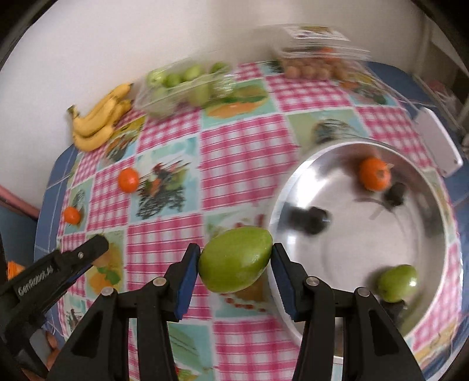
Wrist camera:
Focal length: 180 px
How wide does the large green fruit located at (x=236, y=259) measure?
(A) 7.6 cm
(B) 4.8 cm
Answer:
(B)
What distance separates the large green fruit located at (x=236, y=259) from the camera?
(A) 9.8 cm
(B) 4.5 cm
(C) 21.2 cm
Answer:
(A)
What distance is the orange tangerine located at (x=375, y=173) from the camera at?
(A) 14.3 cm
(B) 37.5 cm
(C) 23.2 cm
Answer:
(A)
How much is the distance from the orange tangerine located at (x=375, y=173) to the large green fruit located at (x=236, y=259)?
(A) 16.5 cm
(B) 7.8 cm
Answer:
(A)
